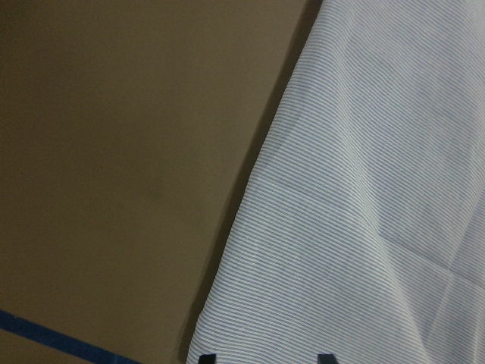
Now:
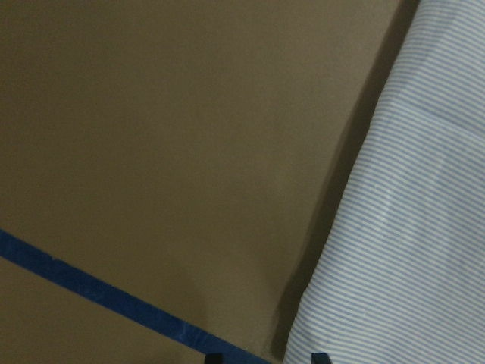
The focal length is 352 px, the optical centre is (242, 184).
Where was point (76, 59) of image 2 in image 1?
[27, 164]
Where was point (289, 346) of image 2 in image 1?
[189, 354]
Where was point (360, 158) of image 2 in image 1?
[237, 216]
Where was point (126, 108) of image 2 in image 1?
[64, 195]
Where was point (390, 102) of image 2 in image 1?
[257, 177]
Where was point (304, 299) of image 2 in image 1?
[199, 319]
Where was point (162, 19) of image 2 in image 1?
[89, 133]
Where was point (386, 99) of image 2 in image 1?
[254, 174]
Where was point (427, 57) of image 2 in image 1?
[280, 146]
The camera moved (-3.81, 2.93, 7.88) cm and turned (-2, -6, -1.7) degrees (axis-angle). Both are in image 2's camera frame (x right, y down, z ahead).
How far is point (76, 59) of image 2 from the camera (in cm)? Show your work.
Same point in image 1: (27, 164)
Lens distortion: small
With the camera's turn undone = (27, 164) rotated by (2, 6, 1.7) degrees = (75, 148)
Parallax in y = 148 - 59 = 89 px
Pixels from centre = 148 - 184 = -36 px
Depth = (focal length · move down - pixels from centre · move ahead) / parallax = (352 · 2.93 - (-36) · 7.88) / 89 = (1031.36 - (-283.68)) / 89 = 1315.04 / 89 = 14.8 cm
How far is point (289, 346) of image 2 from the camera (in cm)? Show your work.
Same point in image 1: (189, 354)
Lens distortion: small
With the camera's turn undone = (189, 354) rotated by (2, 6, 1.7) degrees = (222, 336)
Parallax in x = 222 - 289 = -67 px
Pixels from centre = 222 - 242 = -20 px
Depth = (focal length · move right - pixels from centre · move ahead) / parallax = (352 · (-3.81) - (-20) · 7.88) / (-67) = (-1341.12 - (-157.6)) / (-67) = -1183.52 / (-67) = 17.7 cm
